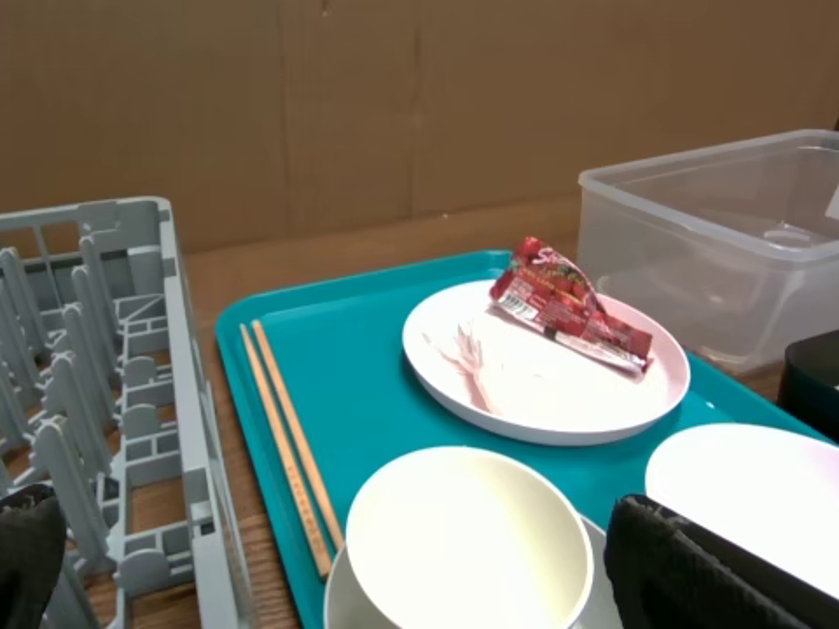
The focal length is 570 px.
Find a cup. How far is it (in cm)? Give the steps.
Location: (467, 532)
Opposite edges: (346, 538), (589, 538)
Size in the image = 589 - 346 = 243 px
Real size ≈ 7.6 cm
Distance = focal length × real size / size in the image = 570 × 7.6 / 243 = 17.8 cm
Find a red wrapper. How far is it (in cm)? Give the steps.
Location: (572, 304)
Opposite edges: (508, 268), (649, 365)
Size in the image = √((649 - 508)² + (365 - 268)²) = 171 px
Real size ≈ 12.6 cm
Distance = focal length × real size / size in the image = 570 × 12.6 / 171 = 42.0 cm
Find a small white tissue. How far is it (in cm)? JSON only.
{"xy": [467, 357], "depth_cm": 40.8}
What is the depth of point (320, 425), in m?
0.36
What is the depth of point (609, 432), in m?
0.32
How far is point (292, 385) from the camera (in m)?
0.40
